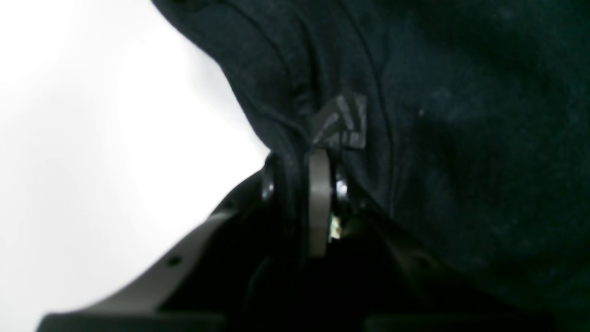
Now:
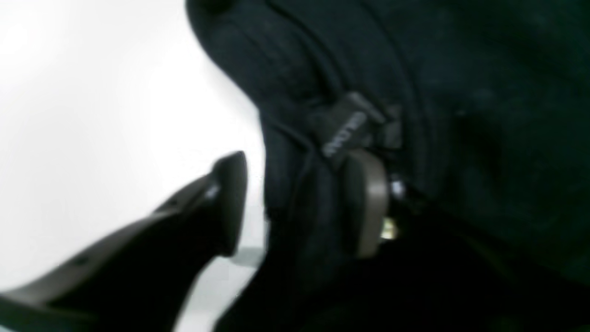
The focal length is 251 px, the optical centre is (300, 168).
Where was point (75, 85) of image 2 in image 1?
[22, 59]
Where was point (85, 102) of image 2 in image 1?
[34, 78]
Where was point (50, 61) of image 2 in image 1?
out of view
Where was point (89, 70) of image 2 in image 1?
[36, 42]
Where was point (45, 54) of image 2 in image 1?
out of view
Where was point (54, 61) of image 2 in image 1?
out of view
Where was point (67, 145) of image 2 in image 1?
[16, 127]
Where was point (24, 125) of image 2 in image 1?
out of view
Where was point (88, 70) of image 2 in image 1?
[35, 42]
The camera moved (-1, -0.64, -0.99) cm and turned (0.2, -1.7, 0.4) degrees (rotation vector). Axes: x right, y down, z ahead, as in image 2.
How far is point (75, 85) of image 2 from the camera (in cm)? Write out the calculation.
Same point in image 1: (22, 59)
Lens distortion: too large to triangulate
Depth ≈ 12.5 cm
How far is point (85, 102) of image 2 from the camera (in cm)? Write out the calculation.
Same point in image 1: (34, 78)
Lens distortion: too large to triangulate
Depth ≈ 12.7 cm
